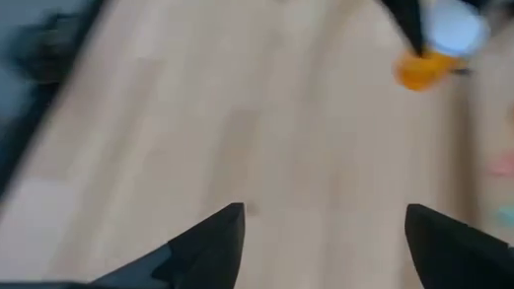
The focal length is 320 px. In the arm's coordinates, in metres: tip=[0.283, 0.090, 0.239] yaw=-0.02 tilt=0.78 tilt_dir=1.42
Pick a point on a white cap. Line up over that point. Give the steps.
White cap: pixel (457, 28)
Spot straight below the gripper: (269, 281)
Offset right in the picture ≈ 0.112 m
Offset up in the picture ≈ 0.153 m
Picture right, in the arm's axes = (cos(yaw), sin(yaw)) = (cos(-0.02), sin(-0.02)) = (1.000, -0.020)
Picture up, in the arm's axes = (-sin(yaw), cos(yaw)) = (0.020, 1.000)
Move = offset right × picture right + offset up × picture up = 0.112 × (1.000, -0.020) + 0.153 × (0.020, 1.000) = (0.115, 0.151) m
Goal = tip + move = (0.283, 0.090) + (0.115, 0.151) = (0.398, 0.241) m
Length of the move = √(0.115² + 0.151²) = 0.190 m
Lined up to begin with (within 0.02 m)? 0.190 ≥ 0.02, so no
